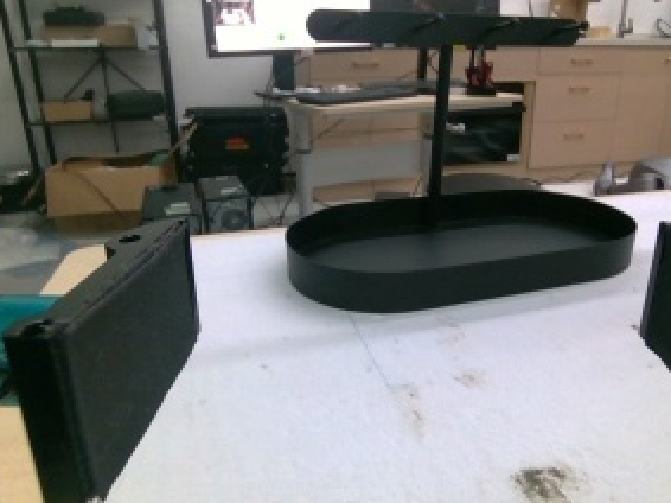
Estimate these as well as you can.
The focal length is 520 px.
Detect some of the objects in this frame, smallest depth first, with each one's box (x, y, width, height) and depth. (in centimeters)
black keyboard: [294, 88, 123, 16]; 177.0 cm
white desk: [282, 93, 242, 123]; 198.3 cm
cardboard box: [45, 152, 133, 81]; 237.7 cm
wooden drawer cabinet: [296, 50, 121, 35]; 271.4 cm
cardboard box: [40, 24, 98, 23]; 273.6 cm
cardboard box: [40, 100, 52, 23]; 274.4 cm
black storage box: [185, 107, 102, 90]; 277.9 cm
wooden drawer cabinet: [538, 47, 88, 27]; 297.2 cm
wooden drawer cabinet: [533, 74, 88, 49]; 308.4 cm
wooden drawer cabinet: [529, 121, 83, 47]; 317.2 cm

